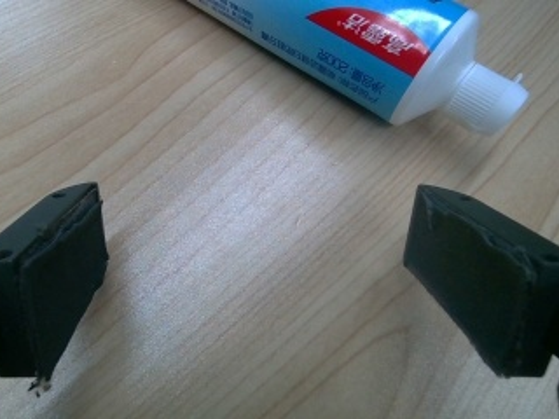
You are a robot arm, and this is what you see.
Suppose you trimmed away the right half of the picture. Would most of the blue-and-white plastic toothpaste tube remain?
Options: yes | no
no
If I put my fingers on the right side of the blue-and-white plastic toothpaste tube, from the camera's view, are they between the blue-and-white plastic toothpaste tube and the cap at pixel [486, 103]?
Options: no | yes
yes
